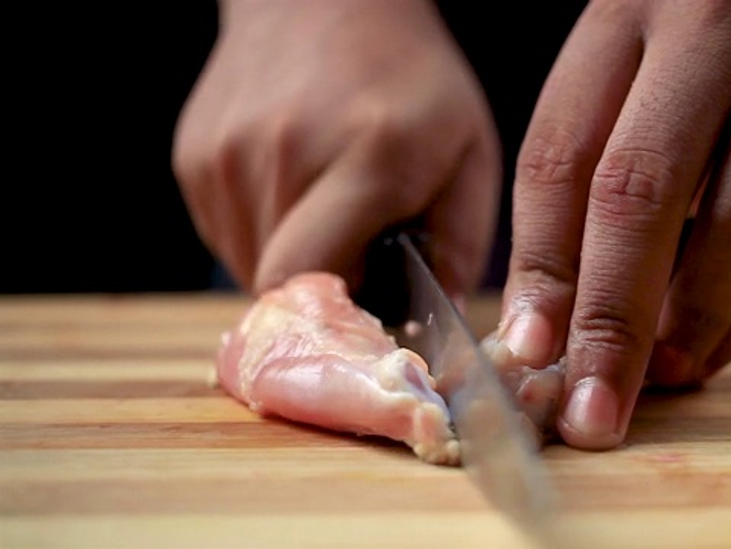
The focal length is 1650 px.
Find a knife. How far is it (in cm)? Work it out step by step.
Location: (460, 377)
Opposite edges: (381, 237), (545, 532)
Size in pixels = sqrt((545 - 381)^2 + (532 - 237)^2) = 338 px
Real size ≈ 7.5 cm
Depth = focal length * real size / size in pixels = 1650 * 7.5 / 338 = 36.6 cm
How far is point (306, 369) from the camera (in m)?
0.385
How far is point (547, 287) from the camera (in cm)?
38.6
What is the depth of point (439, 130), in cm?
49.1
